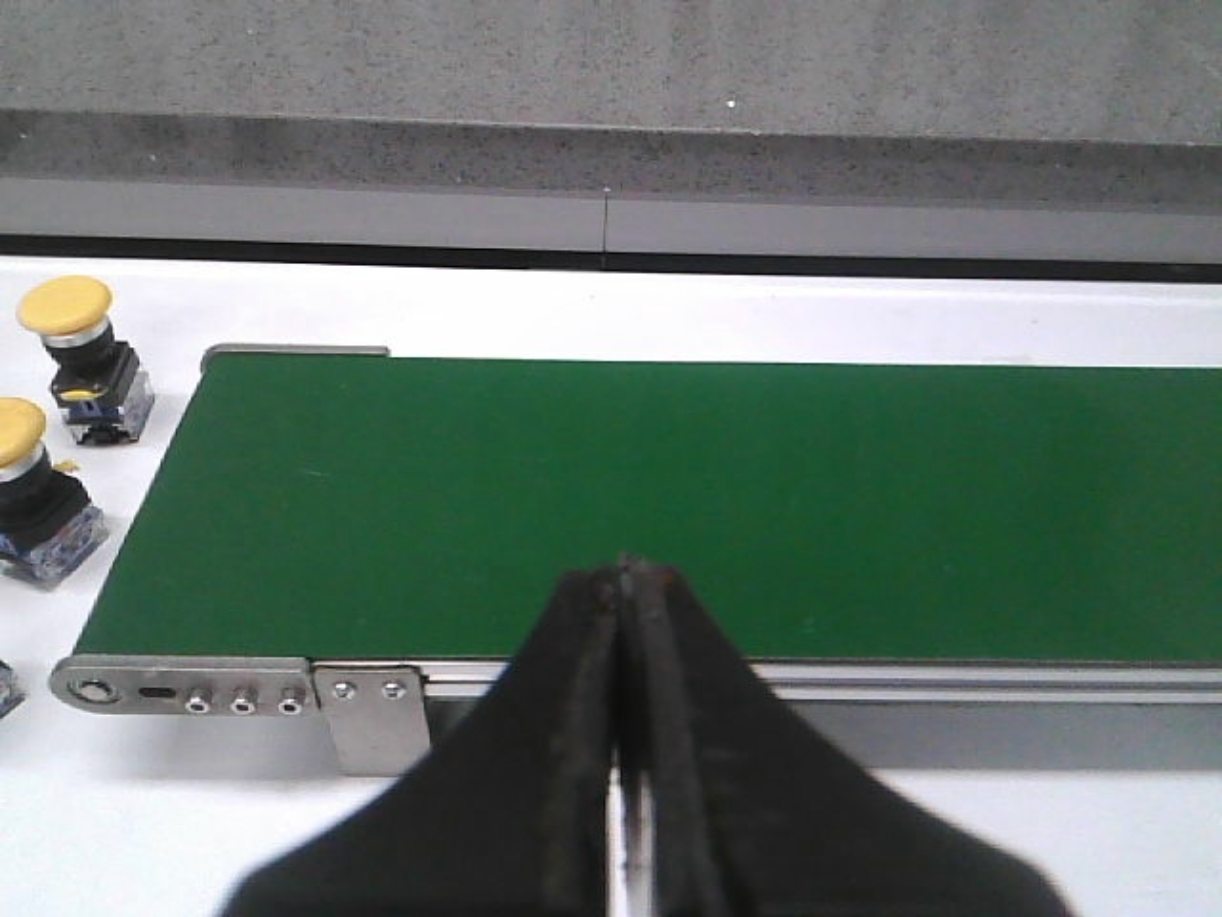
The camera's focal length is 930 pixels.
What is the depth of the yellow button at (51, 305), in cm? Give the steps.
Real span ≈ 3.8 cm
Edges: (20, 305), (109, 305)
Span in pixels = 109 − 20 = 89 px
Depth = focal length × real span / span in pixels = 930 × 3.8 / 89 = 39.7 cm
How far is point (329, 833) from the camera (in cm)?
6.4
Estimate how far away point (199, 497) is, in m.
0.346
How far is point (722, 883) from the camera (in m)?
0.060
